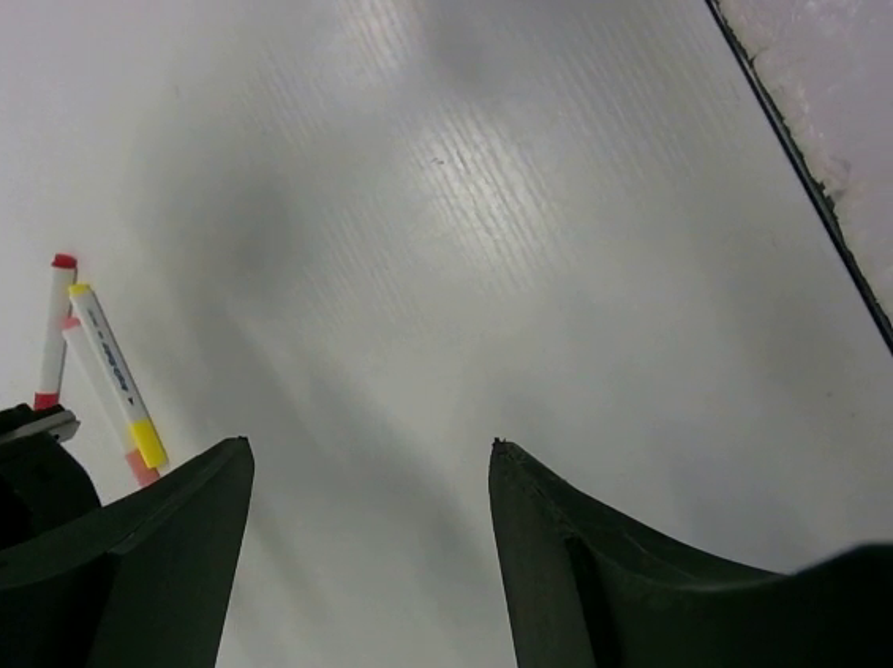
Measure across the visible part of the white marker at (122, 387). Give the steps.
Actual span: about 12.1 cm
Edge pixels: (76, 285), (158, 464)
Span in the image = sqrt((158 - 76)^2 + (464 - 285)^2) = 197 px
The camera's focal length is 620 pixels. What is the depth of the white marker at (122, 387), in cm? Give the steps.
Distance = focal length * actual span / span in the image = 620 * 12.1 / 197 = 38.1 cm
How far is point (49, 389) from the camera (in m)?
0.404
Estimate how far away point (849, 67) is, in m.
0.237
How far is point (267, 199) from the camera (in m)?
0.330
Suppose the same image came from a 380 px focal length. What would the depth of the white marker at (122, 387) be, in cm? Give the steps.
Distance = focal length * actual span / span in the image = 380 * 12.1 / 197 = 23.3 cm
